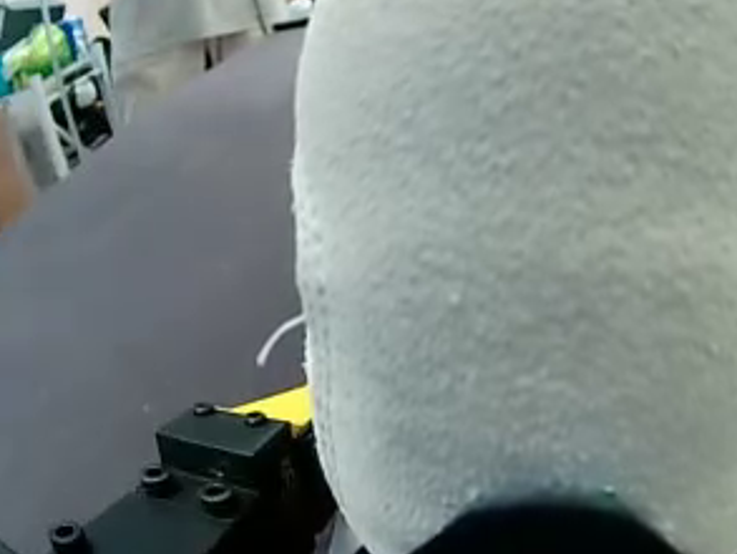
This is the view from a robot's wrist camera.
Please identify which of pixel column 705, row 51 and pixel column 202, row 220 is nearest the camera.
pixel column 705, row 51

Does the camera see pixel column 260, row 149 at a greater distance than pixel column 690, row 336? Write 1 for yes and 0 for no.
1

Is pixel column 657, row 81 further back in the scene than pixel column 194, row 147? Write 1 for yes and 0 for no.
0

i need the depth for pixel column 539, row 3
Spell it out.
two inches

